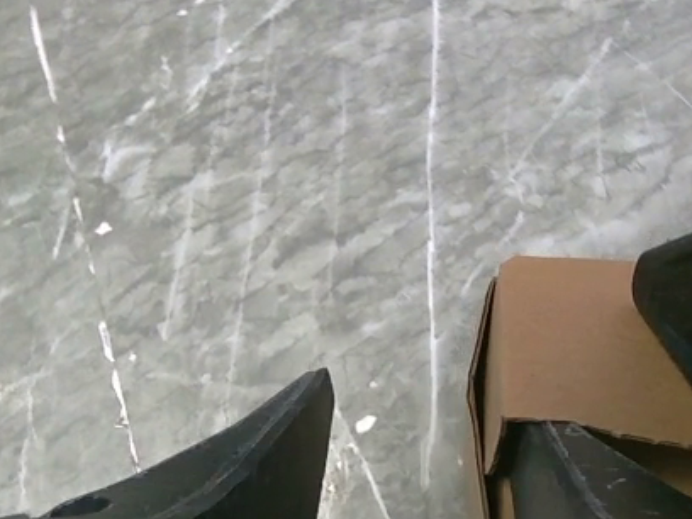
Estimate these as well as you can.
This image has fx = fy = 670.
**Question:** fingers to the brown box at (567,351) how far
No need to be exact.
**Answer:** Approx. 34 millimeters

